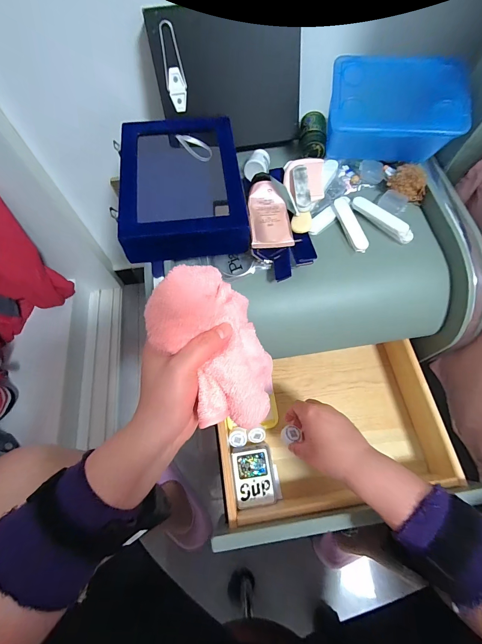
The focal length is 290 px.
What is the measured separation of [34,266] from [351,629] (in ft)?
3.074

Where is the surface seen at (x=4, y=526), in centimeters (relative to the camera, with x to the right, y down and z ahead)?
(-19.4, 16.8, 23.9)

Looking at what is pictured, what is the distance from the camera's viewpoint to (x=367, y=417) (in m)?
0.504

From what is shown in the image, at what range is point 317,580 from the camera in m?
0.620

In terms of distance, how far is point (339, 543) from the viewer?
63.7 centimetres

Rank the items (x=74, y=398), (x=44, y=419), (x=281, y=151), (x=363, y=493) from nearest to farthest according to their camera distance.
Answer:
(x=363, y=493) → (x=281, y=151) → (x=44, y=419) → (x=74, y=398)

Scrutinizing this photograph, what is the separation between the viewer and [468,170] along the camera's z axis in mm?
423

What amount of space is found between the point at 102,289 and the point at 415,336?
2.715 feet

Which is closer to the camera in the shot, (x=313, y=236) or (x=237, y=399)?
(x=237, y=399)

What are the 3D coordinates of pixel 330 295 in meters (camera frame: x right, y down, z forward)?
(0.127, -0.038, 0.417)

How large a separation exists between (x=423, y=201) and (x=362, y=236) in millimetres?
123

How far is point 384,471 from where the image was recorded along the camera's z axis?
0.301 meters

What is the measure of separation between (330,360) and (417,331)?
14.8 cm

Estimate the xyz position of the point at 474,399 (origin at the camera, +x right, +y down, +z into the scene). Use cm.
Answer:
(33.8, 11.2, 42.2)

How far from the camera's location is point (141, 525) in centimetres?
28.3

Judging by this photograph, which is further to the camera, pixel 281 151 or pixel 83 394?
pixel 83 394

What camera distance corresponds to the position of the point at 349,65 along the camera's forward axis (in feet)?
1.221

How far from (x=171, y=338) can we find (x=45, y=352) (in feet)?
2.191

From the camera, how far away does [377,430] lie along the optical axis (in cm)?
49.8

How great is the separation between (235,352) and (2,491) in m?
0.282

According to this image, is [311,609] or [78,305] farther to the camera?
[78,305]

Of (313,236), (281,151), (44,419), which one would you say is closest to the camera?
(313,236)

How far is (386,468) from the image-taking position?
0.998ft
